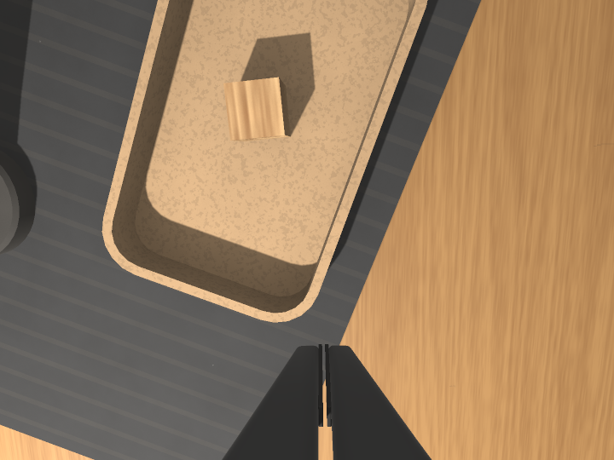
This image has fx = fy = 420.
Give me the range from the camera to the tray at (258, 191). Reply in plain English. About 31.3 cm.
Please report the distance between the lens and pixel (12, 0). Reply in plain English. 30.3 cm.
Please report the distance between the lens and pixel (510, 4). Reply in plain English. Around 28.3 cm.
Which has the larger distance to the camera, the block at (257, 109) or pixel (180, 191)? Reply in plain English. Pixel (180, 191), I'd say.
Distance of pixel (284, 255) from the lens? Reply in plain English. The camera is 32.1 cm from pixel (284, 255).
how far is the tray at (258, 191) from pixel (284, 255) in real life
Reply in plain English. About 5.2 cm.
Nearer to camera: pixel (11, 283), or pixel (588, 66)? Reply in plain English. That's pixel (588, 66).
